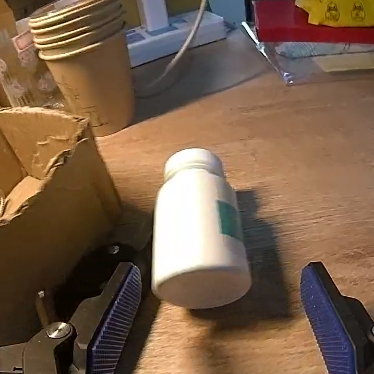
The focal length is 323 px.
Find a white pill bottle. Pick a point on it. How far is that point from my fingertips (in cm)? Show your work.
Where the fingertips would meet: at (222, 271), depth ≈ 12.9 cm
White pill bottle: at (199, 227), depth ≈ 13.2 cm
Forward = object depth − fingertip depth = 13.2 − 12.9 = 0.3 cm
Right of the fingertips ≈ -0.9 cm
Down from the fingertips ≈ -1.8 cm
Straight-line distance = √(forward² + right² + down²) = √(0.3² + (-0.9)² + (-1.8)²) = 2.0 cm
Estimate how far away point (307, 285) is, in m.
0.11
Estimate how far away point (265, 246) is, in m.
0.17
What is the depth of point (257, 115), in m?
0.25
